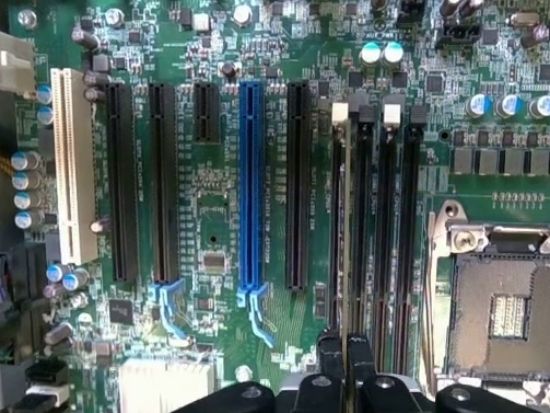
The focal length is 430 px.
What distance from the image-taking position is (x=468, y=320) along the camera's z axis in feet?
0.609

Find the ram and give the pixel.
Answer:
(347, 267)

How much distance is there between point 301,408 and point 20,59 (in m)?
0.187

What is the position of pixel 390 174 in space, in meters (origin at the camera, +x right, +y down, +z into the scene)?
(0.050, -0.014, 0.184)

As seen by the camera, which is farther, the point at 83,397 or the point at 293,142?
the point at 83,397

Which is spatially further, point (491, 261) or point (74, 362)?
point (74, 362)

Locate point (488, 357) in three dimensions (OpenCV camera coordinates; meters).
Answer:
(0.096, 0.068, 0.186)

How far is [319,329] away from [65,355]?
131 millimetres

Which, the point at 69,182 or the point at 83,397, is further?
the point at 83,397

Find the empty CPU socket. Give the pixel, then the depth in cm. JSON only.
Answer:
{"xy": [513, 311], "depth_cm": 18.3}

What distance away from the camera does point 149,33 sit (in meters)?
0.197

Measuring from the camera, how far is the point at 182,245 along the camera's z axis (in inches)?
8.11

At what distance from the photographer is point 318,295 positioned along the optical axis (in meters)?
0.197

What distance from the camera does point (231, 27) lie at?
191 mm

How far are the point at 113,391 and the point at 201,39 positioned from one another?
17.6 centimetres

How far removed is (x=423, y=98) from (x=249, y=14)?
0.083 meters

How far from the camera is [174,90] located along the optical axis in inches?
7.69

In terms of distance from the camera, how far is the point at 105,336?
0.714 ft

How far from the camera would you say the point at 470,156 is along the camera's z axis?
6.92 inches
